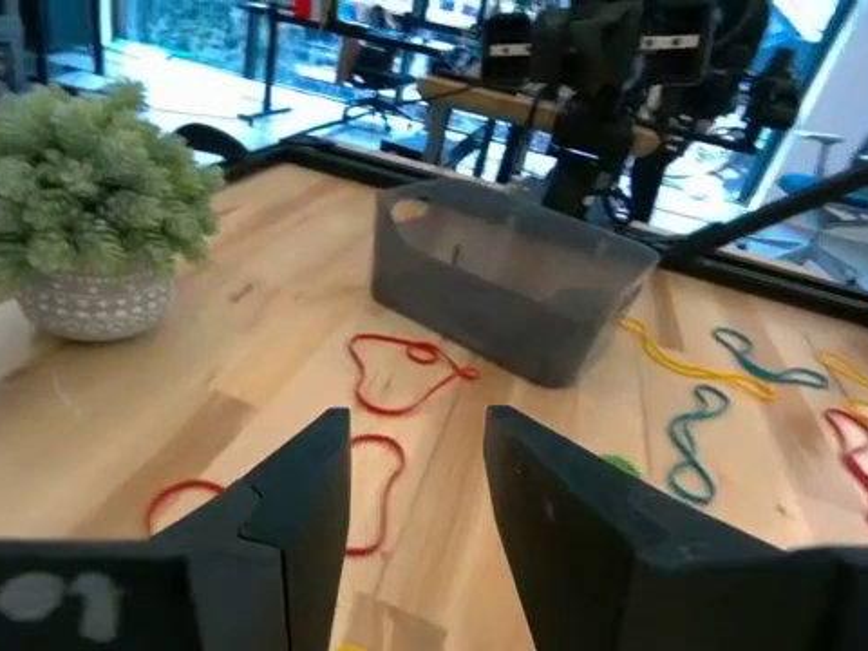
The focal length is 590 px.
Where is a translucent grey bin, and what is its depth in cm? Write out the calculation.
Position in the image: (541, 308)
Edges: (374, 230), (613, 323)
Size in pixels = √((613 - 374)² + (323 - 230)²) = 256 px
Physical size ≈ 18.4 cm
Depth = focal length · physical size / size in pixels = 590 · 18.4 / 256 = 42.4 cm
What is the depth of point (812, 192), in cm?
61.2
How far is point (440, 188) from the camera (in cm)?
53.7
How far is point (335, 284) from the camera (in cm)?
48.6
